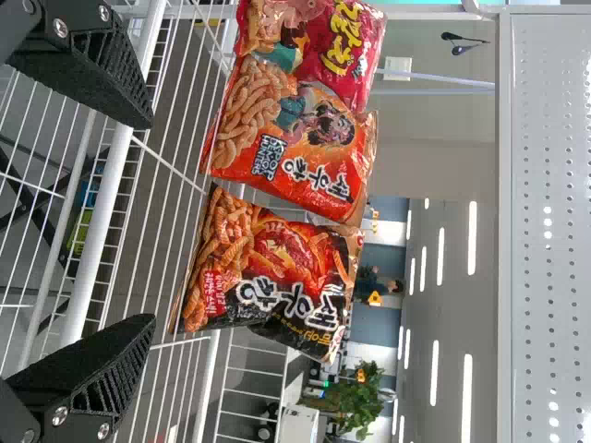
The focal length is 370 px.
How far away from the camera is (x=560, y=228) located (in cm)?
43.6

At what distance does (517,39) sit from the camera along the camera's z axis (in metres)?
0.503

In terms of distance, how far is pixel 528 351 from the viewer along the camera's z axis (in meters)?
0.408

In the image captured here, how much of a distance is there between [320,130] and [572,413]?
1.376ft

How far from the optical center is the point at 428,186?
207.9 cm

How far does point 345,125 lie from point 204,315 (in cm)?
27.7

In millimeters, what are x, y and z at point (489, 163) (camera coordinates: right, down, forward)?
(900, -264, 1713)

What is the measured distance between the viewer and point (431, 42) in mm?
1675

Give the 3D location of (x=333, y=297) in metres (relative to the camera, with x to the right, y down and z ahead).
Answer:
(0.040, 0.093, 0.430)

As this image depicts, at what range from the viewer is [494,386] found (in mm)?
408

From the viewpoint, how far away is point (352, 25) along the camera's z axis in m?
0.470

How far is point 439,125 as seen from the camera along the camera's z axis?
1575 millimetres

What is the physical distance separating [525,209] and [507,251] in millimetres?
59

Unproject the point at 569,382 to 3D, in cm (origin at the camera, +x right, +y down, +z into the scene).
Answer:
(29.6, 18.0, 39.6)

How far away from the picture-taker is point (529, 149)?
46.4cm

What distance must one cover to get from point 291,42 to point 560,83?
361mm

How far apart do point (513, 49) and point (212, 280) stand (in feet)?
1.659

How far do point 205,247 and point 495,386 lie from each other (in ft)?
1.179
